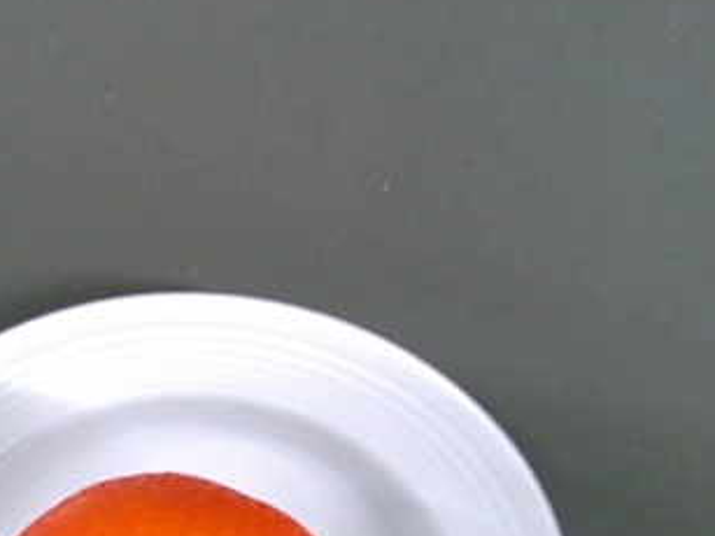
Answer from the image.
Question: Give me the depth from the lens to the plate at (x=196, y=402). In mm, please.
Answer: Approximately 244 mm.

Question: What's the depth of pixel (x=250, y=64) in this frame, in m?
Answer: Approximately 0.248 m.

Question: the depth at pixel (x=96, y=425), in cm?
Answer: Estimated at 24.3 cm.

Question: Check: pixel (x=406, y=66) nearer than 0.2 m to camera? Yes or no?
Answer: No.

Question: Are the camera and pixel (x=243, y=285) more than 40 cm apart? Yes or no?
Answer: No.

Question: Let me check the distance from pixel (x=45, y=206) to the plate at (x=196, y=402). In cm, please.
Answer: I get 7.0 cm.

